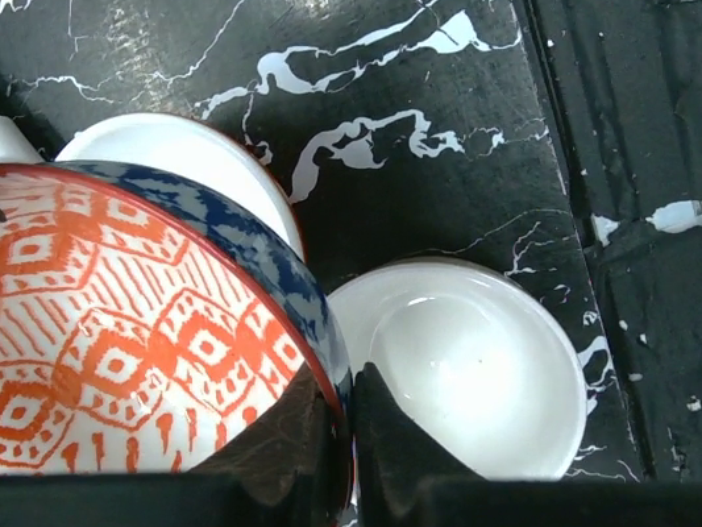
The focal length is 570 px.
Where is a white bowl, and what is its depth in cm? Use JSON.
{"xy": [466, 347], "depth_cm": 25.3}
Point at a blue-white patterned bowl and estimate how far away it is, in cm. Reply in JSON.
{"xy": [211, 214], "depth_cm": 11.5}
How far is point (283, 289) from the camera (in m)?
0.112
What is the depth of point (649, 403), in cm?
26.6
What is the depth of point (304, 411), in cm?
10.3
